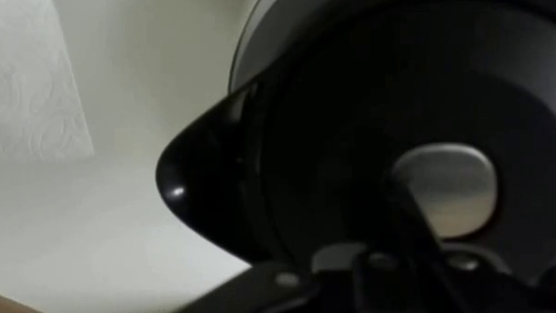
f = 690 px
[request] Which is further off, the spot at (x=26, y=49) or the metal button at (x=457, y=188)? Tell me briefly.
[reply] The spot at (x=26, y=49) is deeper.
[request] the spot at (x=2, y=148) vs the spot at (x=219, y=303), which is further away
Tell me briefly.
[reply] The spot at (x=2, y=148) is the more distant one.
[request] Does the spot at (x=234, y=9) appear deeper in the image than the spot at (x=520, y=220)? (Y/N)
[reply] Y
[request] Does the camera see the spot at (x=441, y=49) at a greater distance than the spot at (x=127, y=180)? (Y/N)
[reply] N
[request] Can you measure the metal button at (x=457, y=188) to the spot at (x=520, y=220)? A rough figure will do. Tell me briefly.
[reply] They're about 2 cm apart.
